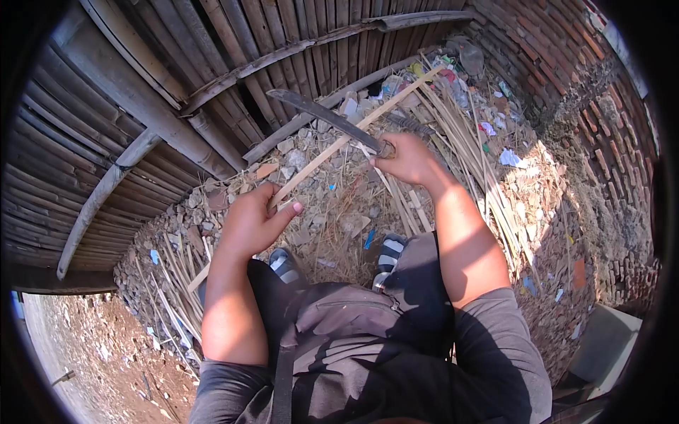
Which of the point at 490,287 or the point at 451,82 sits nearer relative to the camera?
the point at 490,287

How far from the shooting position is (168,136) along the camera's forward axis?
39.6 centimetres

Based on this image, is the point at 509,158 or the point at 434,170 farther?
the point at 509,158

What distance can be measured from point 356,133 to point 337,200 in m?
0.414

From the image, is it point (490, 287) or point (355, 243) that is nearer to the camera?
point (490, 287)

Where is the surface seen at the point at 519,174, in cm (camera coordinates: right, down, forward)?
(87.6, -16.6, 75.4)

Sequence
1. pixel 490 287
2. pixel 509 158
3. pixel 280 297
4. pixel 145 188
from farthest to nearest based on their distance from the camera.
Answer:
pixel 509 158 > pixel 145 188 > pixel 280 297 > pixel 490 287

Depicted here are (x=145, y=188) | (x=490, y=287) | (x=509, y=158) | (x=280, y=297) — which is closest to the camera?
(x=490, y=287)

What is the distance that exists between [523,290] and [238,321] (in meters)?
1.177

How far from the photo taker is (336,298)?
35.0cm

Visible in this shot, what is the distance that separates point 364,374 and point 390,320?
125 mm

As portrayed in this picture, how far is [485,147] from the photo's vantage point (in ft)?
2.543

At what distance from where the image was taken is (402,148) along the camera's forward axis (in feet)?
1.145

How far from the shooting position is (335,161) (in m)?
0.770

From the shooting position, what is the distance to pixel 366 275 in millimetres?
750

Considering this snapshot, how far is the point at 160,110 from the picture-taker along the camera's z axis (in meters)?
0.339

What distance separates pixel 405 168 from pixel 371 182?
16.91 inches

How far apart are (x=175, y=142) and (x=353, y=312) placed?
0.566m

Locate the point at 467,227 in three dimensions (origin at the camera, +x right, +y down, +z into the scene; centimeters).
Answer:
(20.0, 2.9, 28.8)

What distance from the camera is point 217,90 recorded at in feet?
1.439

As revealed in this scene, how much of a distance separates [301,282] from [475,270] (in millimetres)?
526

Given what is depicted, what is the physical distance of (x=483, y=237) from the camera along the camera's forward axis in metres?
0.269

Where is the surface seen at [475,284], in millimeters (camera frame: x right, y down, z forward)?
(211, 115, 266)
